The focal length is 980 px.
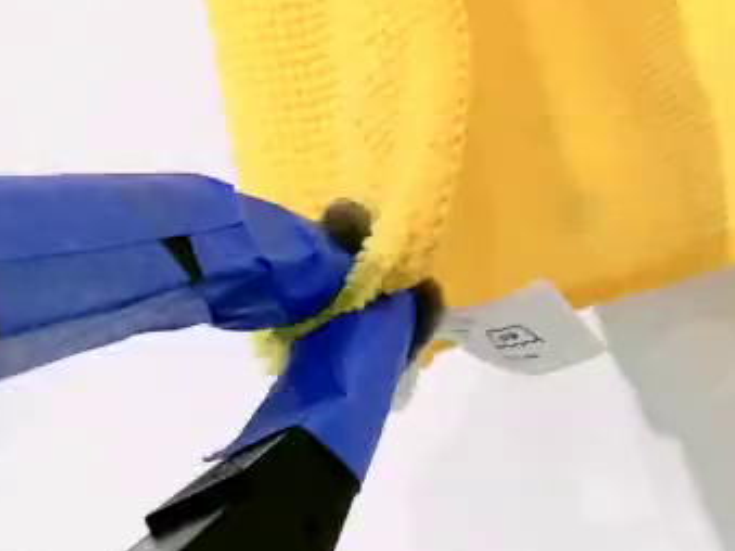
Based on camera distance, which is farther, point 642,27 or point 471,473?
point 471,473

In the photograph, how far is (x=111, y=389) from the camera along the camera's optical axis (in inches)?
15.42

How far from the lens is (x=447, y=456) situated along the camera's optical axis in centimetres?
26.3

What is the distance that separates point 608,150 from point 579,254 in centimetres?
2.0

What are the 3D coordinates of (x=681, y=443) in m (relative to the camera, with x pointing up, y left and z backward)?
(-0.036, -0.066, -0.206)

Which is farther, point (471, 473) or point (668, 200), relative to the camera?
point (471, 473)

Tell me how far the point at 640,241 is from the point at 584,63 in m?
0.036

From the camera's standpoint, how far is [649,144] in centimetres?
17.6

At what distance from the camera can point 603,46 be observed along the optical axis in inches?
7.06

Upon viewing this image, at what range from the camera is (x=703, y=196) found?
0.171 metres

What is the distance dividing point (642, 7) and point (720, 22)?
16 millimetres

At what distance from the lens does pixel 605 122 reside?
179 millimetres

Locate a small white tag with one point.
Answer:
(517, 339)

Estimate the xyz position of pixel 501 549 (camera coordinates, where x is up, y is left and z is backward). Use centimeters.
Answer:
(-6.9, -3.4, -25.3)

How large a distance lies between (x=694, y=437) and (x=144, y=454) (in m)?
0.236

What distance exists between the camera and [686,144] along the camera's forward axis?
0.567 ft

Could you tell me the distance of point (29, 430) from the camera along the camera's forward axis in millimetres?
456
